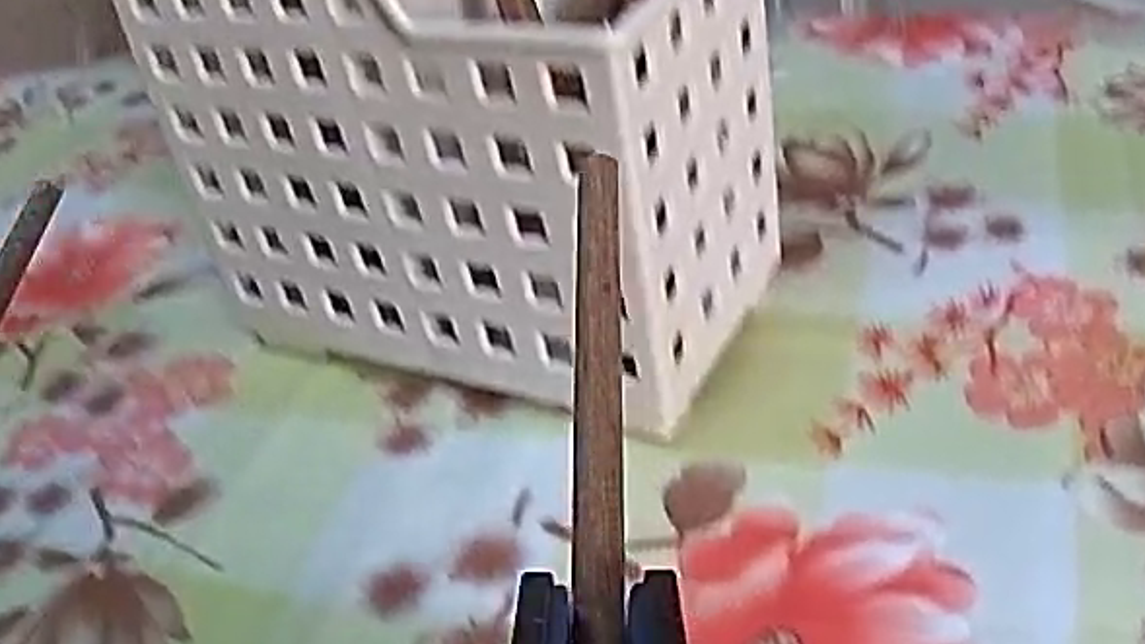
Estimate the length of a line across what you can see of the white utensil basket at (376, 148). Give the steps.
Real size ≈ 15.6 cm
Edges: (167, 122), (769, 83)
Size in pixels = √((769 − 167)² + (122 − 83)²) = 603 px
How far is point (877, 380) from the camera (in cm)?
29.4
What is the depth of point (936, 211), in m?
0.349
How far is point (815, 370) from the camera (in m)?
0.301
